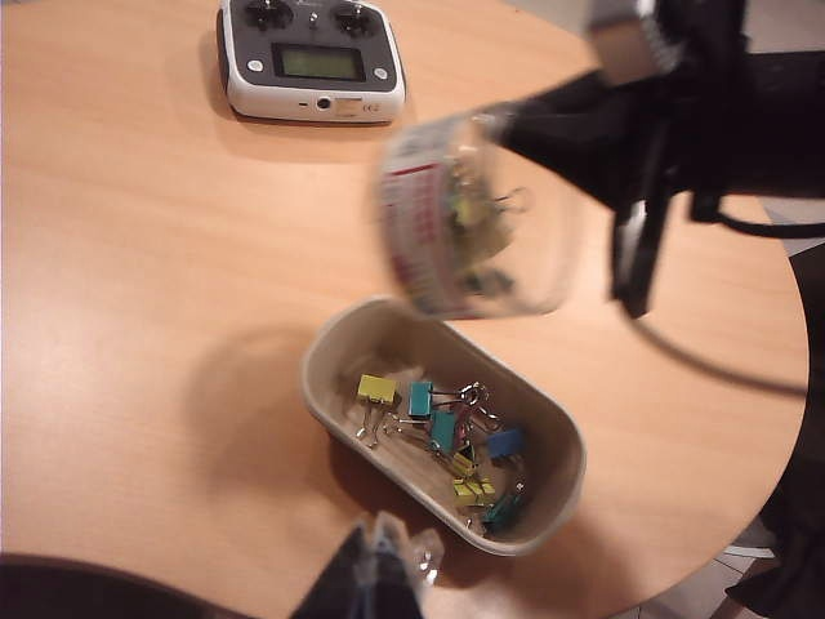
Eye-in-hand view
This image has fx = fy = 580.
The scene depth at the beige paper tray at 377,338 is 42.1 cm.
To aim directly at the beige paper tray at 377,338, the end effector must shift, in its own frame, down.
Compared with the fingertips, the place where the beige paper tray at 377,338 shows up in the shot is higher.
